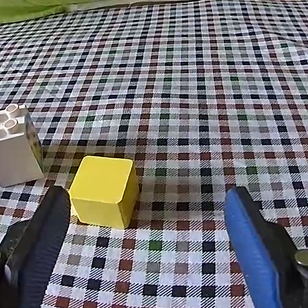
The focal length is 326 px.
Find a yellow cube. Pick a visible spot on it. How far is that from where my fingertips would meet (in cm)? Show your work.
Where the fingertips would meet: at (148, 198), depth ≈ 12.9 cm
Yellow cube: at (103, 191), depth ≈ 15.5 cm
Forward = object depth - fingertip depth = 15.5 - 12.9 = 2.6 cm
Right of the fingertips ≈ -2.1 cm
Down from the fingertips ≈ 0.4 cm
Distance = √(forward² + right² + down²) = √(2.6² + (-2.1)² + 0.4²) = 3.4 cm
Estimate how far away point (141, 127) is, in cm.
22.1
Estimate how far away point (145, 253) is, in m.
0.150
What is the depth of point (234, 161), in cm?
19.0
